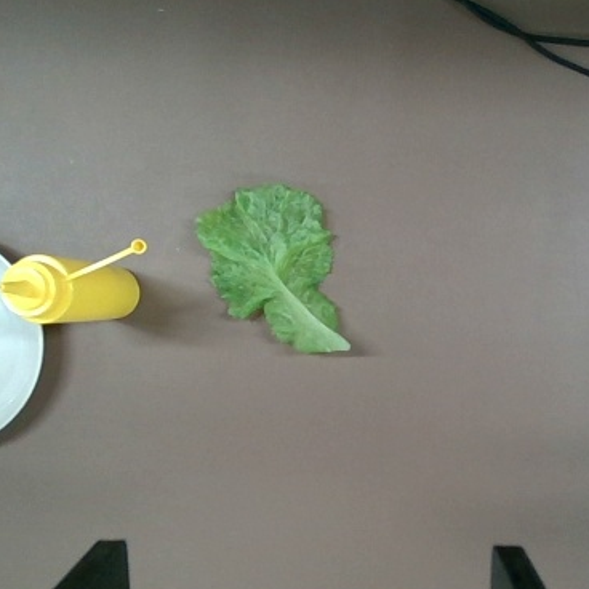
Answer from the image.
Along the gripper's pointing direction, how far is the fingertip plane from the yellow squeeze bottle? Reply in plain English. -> 261 mm from the fingertips.
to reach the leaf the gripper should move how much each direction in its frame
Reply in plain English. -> 66 mm left, 98 mm up and 395 mm forward, gripper frame.
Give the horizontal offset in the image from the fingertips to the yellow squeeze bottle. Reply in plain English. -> Should be 191 mm left.
